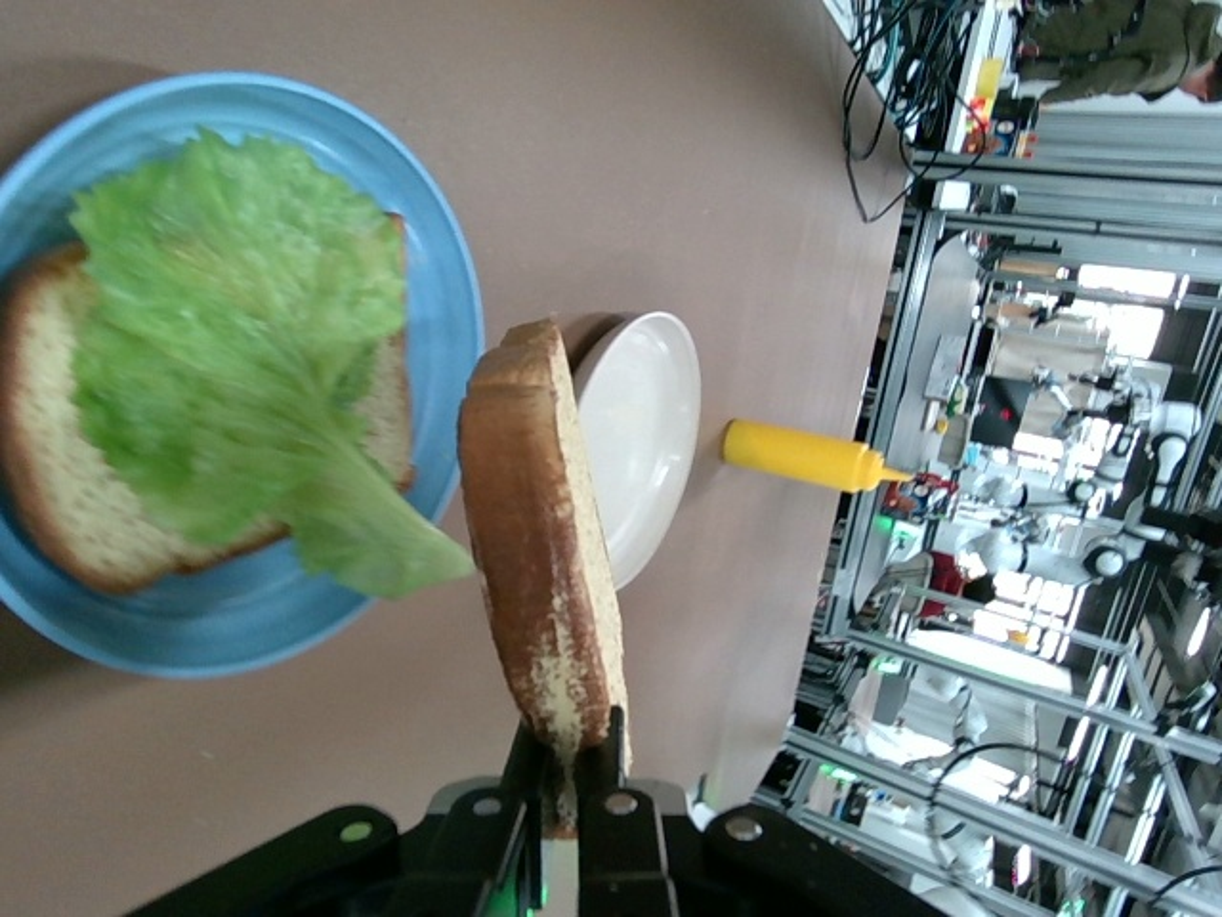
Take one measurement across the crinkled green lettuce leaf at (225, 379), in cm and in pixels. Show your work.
Real size ~ 9.4 cm
Edges: (80, 411), (373, 348)
Size in pixels = sqrt((373 - 80)**2 + (411 - 348)**2) = 300 px
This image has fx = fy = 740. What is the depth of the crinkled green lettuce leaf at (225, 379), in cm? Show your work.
Depth = focal length * real size / size in pixels = 740 * 9.4 / 300 = 23.2 cm
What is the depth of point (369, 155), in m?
0.276
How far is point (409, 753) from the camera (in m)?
0.416
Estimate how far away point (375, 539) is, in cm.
26.3
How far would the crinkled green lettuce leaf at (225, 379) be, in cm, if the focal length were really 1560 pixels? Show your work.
Depth = focal length * real size / size in pixels = 1560 * 9.4 / 300 = 48.9 cm
